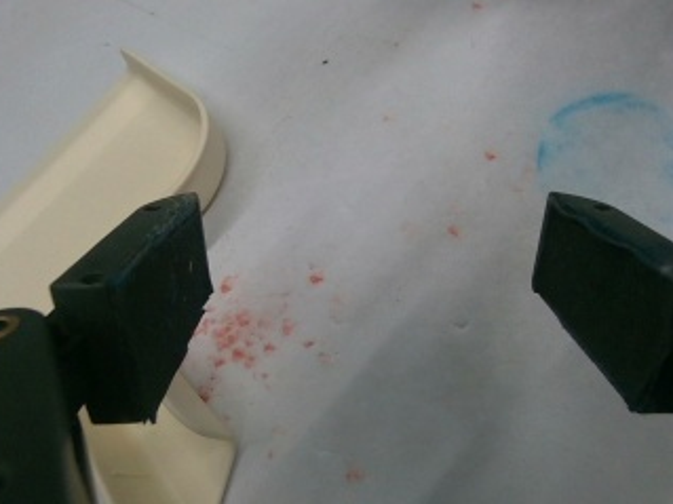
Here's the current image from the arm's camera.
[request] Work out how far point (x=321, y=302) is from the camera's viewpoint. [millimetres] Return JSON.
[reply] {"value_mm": 145}
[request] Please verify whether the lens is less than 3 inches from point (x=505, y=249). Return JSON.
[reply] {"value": false}
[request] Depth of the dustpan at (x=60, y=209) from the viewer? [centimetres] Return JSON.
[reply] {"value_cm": 20.2}
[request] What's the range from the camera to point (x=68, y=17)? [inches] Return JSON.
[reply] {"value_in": 10.9}
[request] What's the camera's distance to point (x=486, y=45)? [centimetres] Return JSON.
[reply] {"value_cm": 16.8}
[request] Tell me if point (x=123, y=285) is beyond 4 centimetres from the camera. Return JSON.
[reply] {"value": true}
